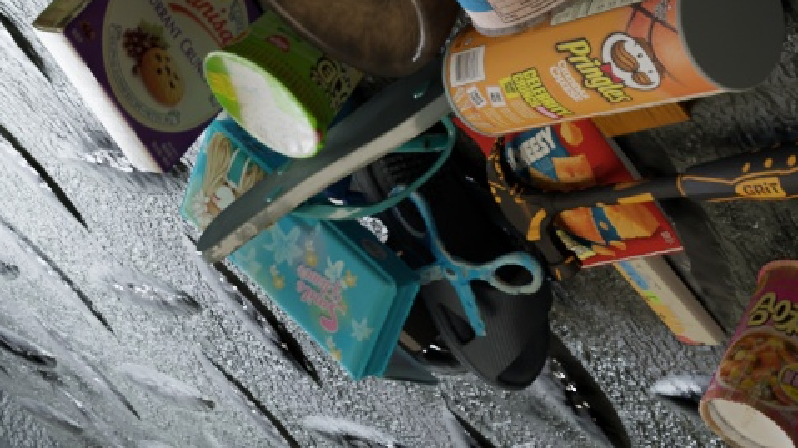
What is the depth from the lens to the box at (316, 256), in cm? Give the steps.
Opposite edges: (194, 155), (398, 338)
True size across the line of sight: about 21.0 cm
Size in the image = sqrt((398 - 194)^2 + (338 - 155)^2) = 274 px
Focal length: about 1530 px
Distance from the camera = focal length * true size / size in the image = 1530 * 21.0 / 274 = 117.3 cm
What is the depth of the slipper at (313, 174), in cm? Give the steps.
Opposite edges: (196, 242), (444, 86)
True size across the line of sight: about 20.3 cm
Size in the image = sqrt((444 - 196)^2 + (242 - 86)^2) = 293 px
Distance from the camera = focal length * true size / size in the image = 1530 * 20.3 / 293 = 106.0 cm
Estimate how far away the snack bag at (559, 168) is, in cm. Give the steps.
Opposite edges: (462, 128), (682, 248)
True size across the line of sight: about 17.1 cm
Size in the image = sqrt((682 - 462)^2 + (248 - 128)^2) = 251 px
Distance from the camera = focal length * true size / size in the image = 1530 * 17.1 / 251 = 104.2 cm
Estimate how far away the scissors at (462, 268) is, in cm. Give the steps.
Opposite edges: (410, 189), (507, 295)
True size across the line of sight: about 10.3 cm
Size in the image = sqrt((507 - 410)^2 + (295 - 189)^2) = 144 px
Distance from the camera = focal length * true size / size in the image = 1530 * 10.3 / 144 = 109.4 cm
